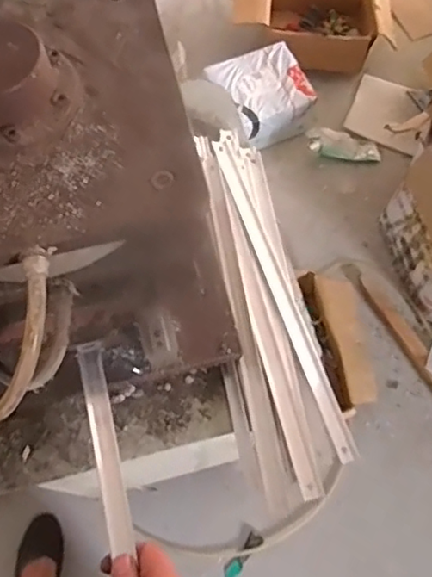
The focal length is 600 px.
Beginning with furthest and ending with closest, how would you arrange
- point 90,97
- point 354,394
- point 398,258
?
point 398,258 > point 354,394 > point 90,97

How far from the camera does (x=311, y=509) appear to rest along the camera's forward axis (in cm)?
141.2

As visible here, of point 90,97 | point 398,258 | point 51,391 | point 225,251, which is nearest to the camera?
point 90,97

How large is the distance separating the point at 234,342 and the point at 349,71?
1.436 metres

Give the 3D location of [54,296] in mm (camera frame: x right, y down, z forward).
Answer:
(-110, 5, 404)

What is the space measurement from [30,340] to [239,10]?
5.129ft

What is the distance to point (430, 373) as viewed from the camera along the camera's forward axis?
1490 mm

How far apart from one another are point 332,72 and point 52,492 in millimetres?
1364

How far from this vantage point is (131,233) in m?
0.356

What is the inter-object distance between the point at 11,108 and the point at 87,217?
82 millimetres

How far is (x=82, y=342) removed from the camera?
1.733ft

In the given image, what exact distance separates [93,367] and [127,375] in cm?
3.2

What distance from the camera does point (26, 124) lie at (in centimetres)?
36.5

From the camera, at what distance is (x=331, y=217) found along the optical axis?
1663 mm

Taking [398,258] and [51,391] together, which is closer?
[51,391]

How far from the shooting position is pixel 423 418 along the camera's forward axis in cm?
146.3

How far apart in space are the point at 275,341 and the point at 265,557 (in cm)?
96.0

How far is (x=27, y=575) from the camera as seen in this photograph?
4.261 feet

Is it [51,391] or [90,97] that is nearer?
[90,97]

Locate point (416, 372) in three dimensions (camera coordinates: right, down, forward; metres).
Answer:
(0.481, 0.196, 1.498)

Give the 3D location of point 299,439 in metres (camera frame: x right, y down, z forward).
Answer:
(0.075, 0.133, 0.563)

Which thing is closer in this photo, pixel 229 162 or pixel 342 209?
pixel 229 162

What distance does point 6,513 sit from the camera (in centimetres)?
136.2
